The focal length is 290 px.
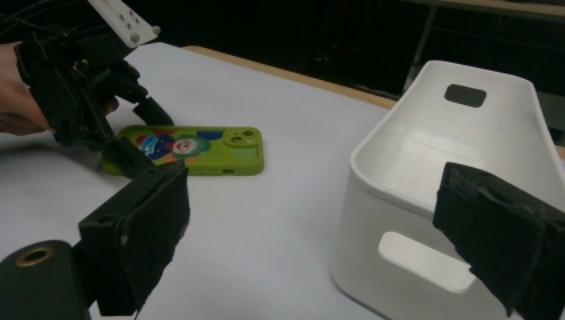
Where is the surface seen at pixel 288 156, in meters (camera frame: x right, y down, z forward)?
(0.007, -0.003, 0.312)

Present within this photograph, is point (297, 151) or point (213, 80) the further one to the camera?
point (213, 80)

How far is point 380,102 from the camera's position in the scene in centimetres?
51.5

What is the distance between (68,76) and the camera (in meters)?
0.221

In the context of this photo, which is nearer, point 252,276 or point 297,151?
point 252,276

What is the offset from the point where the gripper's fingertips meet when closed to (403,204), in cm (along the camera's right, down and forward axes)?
(4.3, 1.3, 1.1)

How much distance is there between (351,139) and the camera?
0.352m

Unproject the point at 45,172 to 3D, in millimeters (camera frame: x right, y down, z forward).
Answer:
(-217, 12, 265)

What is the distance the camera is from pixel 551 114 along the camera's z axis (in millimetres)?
1365

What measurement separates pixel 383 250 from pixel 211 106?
29.2 centimetres

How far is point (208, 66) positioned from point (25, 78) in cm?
35.3

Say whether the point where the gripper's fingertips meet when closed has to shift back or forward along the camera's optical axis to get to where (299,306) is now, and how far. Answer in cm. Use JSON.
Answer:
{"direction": "forward", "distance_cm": 6.6}

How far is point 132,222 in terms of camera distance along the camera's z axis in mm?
62

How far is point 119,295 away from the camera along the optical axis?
6.3 centimetres

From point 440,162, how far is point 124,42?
327 millimetres

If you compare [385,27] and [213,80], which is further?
[385,27]

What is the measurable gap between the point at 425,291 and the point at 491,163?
0.742 feet

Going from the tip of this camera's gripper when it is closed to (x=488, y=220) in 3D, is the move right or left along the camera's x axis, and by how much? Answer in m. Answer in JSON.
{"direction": "right", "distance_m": 0.041}

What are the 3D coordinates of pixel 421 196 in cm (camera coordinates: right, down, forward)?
(13.0, 3.5, 26.9)

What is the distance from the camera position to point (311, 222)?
23.6cm

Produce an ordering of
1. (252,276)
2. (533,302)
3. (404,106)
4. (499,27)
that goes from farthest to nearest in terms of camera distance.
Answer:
(499,27), (404,106), (252,276), (533,302)

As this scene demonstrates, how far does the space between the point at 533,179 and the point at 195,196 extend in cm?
24.7

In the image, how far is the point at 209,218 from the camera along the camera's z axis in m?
0.232

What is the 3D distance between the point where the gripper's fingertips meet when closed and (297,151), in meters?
0.210

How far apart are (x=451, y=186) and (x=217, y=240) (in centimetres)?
17.1

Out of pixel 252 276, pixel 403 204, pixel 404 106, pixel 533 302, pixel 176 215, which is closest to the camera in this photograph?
pixel 533 302

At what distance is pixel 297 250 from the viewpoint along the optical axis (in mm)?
212
